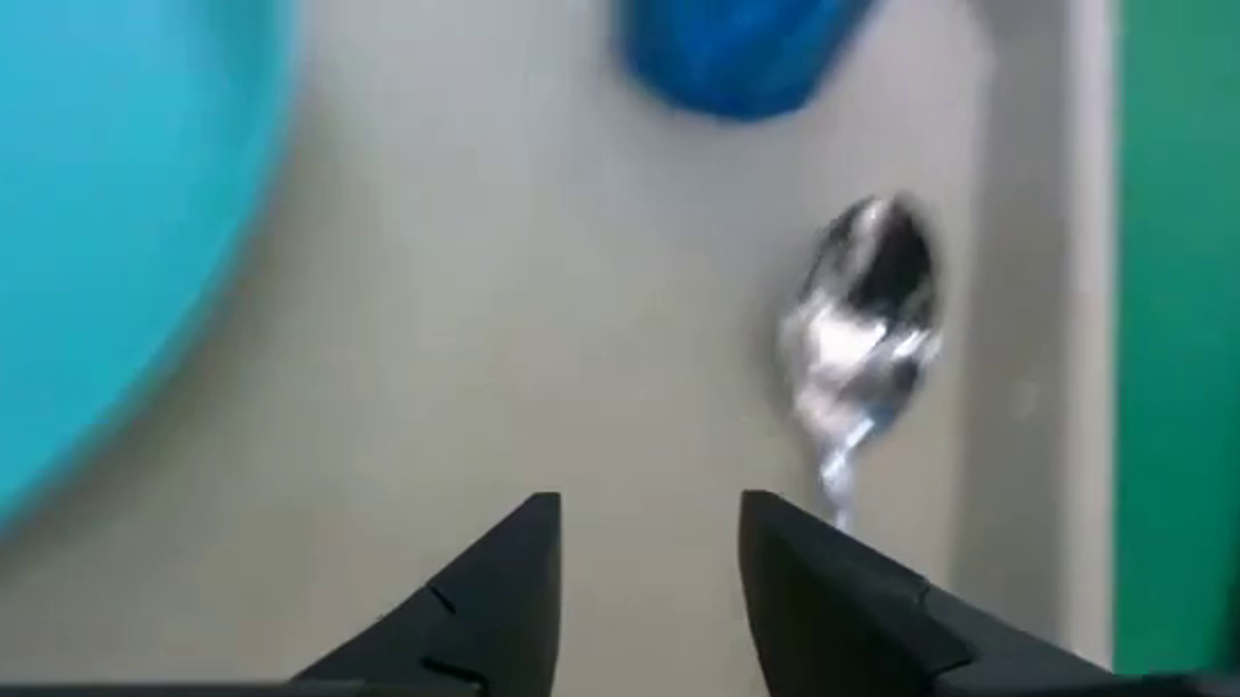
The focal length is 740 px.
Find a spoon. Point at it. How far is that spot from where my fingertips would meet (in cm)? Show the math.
Where the fingertips would meet: pixel (673, 535), depth ≈ 10.9 cm
Spoon: pixel (865, 297), depth ≈ 16.6 cm
Forward = object depth - fingertip depth = 16.6 - 10.9 = 5.7 cm
Right of the fingertips ≈ 4.9 cm
Down from the fingertips ≈ -4.4 cm
Total distance = √(forward² + right² + down²) = √(5.7² + 4.9² + (-4.4)²) = 8.7 cm
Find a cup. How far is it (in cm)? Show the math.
Position in the image: (739, 46)
Edge pixels: (623, 61), (835, 61)
Size in pixels = 835 - 623 = 212 px
True size ≈ 5.1 cm
Distance from the camera = focal length · true size / size in pixels = 740 · 5.1 / 212 = 17.8 cm
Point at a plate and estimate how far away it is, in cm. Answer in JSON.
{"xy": [30, 251], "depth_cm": 16.5}
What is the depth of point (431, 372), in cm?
16.5
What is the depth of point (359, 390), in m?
0.163
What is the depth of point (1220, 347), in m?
0.176
